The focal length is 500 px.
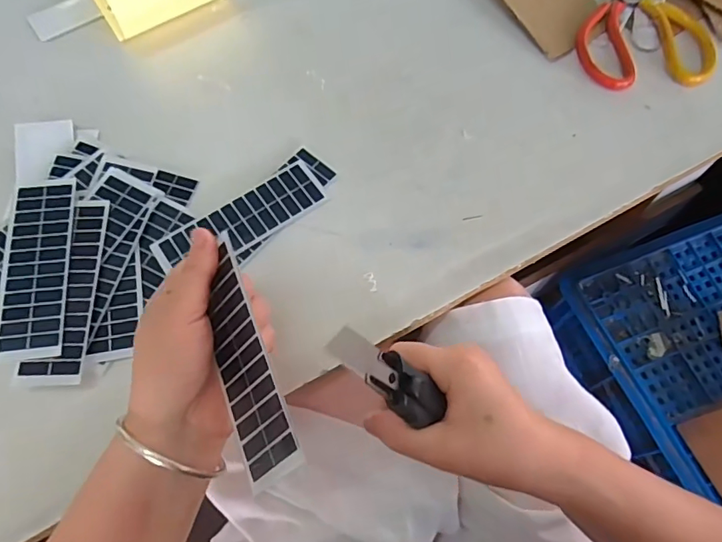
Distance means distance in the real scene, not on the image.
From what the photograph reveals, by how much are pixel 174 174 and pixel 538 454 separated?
336mm

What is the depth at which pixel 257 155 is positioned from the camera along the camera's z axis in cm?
41.8

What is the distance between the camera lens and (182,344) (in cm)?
26.6

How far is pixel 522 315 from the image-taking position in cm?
37.4

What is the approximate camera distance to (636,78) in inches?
17.39

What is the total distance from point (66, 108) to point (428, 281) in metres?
0.350

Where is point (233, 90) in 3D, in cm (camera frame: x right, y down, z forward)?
(-11.4, -16.0, 44.8)

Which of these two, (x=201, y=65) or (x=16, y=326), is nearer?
(x=16, y=326)

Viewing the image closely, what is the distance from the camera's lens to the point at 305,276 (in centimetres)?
37.1

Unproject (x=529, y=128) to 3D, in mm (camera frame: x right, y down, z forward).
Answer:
(142, -121, 427)

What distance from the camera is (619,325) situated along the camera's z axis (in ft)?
2.460

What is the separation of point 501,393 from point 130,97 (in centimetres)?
39.7

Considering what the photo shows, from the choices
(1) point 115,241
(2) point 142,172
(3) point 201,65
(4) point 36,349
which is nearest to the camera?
(4) point 36,349

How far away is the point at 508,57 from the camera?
45.3cm

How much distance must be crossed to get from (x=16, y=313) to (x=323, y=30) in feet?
1.130

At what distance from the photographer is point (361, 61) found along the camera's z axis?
17.79 inches

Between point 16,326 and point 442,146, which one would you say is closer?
point 16,326

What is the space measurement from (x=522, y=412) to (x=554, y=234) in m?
0.160

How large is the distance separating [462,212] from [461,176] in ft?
0.117

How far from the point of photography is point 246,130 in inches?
16.93

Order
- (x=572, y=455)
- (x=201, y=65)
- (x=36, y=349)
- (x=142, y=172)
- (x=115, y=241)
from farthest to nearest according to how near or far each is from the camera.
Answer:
(x=201, y=65) > (x=142, y=172) > (x=115, y=241) > (x=36, y=349) > (x=572, y=455)

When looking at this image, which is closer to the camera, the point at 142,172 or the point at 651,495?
the point at 651,495

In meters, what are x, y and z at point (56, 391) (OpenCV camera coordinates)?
(-0.205, 0.081, 0.339)
